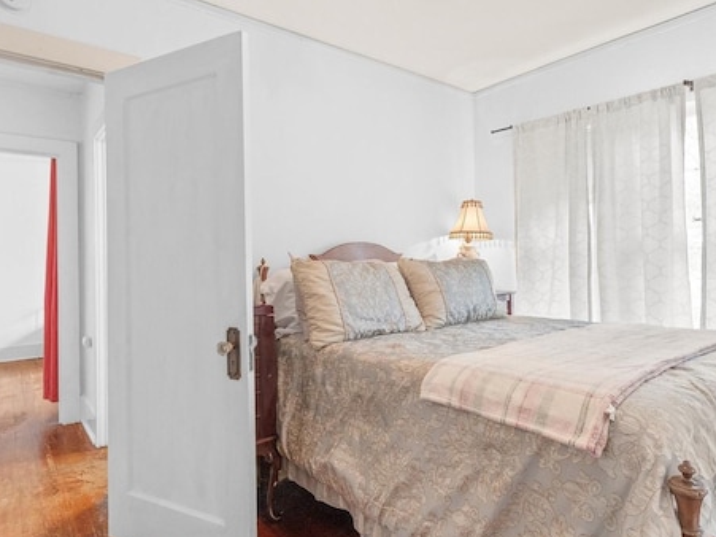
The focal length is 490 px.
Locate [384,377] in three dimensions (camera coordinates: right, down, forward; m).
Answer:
(0.11, 0.41, 1.87)

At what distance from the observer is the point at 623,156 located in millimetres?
3044

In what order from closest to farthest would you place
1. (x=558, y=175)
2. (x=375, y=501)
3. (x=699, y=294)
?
(x=375, y=501) → (x=699, y=294) → (x=558, y=175)

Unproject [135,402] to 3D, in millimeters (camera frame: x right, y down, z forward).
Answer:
(-928, 562, 2127)

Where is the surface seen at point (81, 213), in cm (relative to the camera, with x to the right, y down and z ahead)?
(-207, -41, 382)

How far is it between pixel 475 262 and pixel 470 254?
0.55 meters

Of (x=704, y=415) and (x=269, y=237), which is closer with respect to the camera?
(x=704, y=415)

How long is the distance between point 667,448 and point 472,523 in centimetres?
64

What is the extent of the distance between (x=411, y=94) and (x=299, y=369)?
2381 mm

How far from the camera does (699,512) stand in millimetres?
1065

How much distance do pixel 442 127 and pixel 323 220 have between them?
140cm

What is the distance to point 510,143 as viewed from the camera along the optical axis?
3.79m

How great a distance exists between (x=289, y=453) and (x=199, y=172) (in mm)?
1272

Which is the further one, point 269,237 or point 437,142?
point 437,142

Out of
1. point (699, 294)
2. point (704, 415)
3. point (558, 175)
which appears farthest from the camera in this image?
point (558, 175)

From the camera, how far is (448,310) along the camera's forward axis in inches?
104

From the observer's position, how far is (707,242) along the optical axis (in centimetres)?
267

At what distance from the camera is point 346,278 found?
92.8 inches

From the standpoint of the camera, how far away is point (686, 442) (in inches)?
45.9

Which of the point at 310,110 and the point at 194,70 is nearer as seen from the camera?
the point at 194,70

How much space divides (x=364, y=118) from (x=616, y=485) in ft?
9.20

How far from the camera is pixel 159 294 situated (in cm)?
202

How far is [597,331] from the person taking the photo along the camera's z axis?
2260 mm
